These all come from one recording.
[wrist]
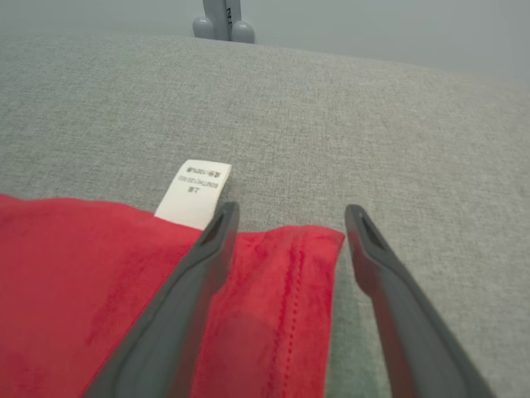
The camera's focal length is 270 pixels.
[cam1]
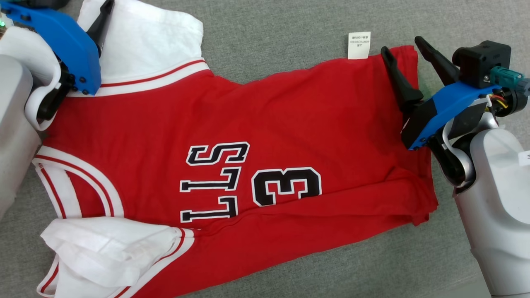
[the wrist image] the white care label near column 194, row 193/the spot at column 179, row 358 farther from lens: the white care label near column 194, row 193
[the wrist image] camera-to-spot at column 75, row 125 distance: 16 centimetres
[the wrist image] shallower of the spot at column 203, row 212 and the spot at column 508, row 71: the spot at column 203, row 212
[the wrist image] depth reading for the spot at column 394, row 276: 7 centimetres
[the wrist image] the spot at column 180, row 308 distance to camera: 7 centimetres
